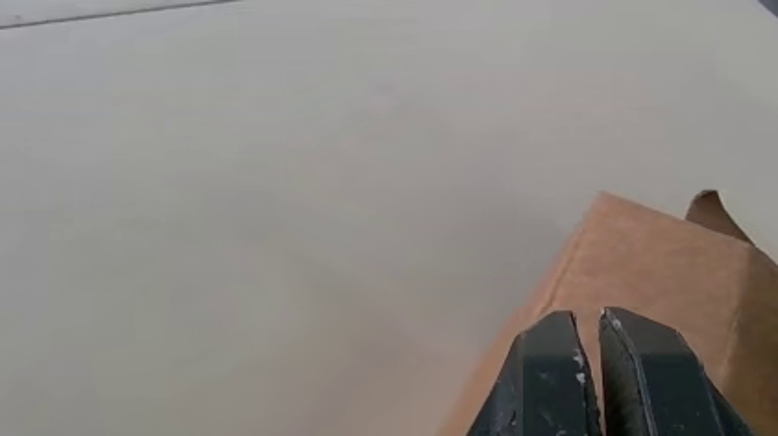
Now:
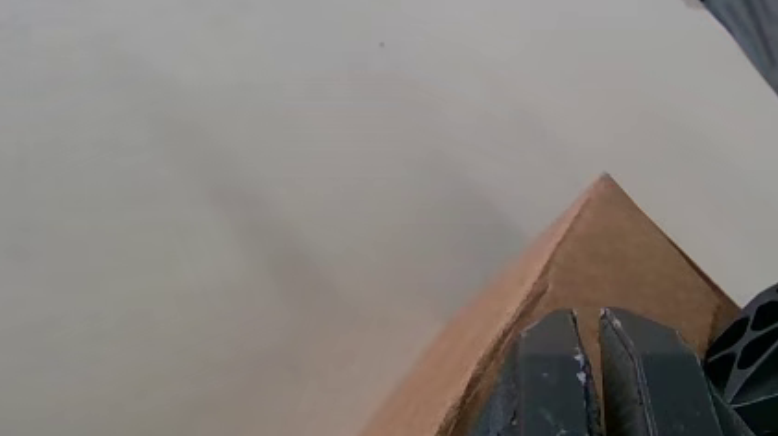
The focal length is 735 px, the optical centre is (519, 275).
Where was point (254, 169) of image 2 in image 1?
[281, 244]
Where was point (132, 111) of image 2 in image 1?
[157, 215]
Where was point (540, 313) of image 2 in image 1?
hidden
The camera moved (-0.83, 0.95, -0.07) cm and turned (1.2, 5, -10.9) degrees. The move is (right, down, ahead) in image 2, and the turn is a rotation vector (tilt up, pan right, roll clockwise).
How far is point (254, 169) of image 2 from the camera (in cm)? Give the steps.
In image 1: (281, 244)
Lens distortion: small
With the camera's turn undone = (281, 244) rotated by (-1.2, -5, 10.9) degrees = (218, 207)
Shift in y = 207 − 169 = 38 px
Pixels from centre = 207 − 275 = -68 px
Depth = (focal length × move down − pixels from centre × move ahead) ÷ shift = (735 × 0.95 − (-68) × (-0.07)) ÷ 38 = (698.25 − 4.76) ÷ 38 = 693.49 ÷ 38 = 18.2 cm
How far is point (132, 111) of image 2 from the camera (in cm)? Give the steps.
In image 1: (157, 215)
Lens distortion: small
With the camera's turn undone = (157, 215) rotated by (-1.2, -5, 10.9) degrees = (93, 151)
Shift in y = 151 − 111 = 40 px
Pixels from centre = 151 − 275 = -124 px
Depth = (focal length × move down − pixels from centre × move ahead) ÷ shift = (735 × 0.95 − (-124) × (-0.07)) ÷ 40 = (698.25 − 8.68) ÷ 40 = 689.57 ÷ 40 = 17.2 cm
